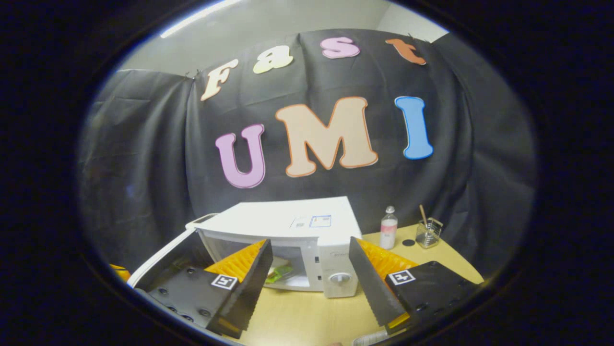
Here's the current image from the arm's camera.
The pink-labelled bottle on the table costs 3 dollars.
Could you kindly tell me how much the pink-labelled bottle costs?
3 dollars
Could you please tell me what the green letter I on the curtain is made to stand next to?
The I is blue, beside the M.
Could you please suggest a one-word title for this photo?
Microwave
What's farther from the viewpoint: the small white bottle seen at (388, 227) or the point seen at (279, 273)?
The small white bottle is the farther one.
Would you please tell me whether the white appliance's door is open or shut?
It is open.
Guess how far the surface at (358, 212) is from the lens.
The surface at (358, 212) sits about 59.0 cm away.
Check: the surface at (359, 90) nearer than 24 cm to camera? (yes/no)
No
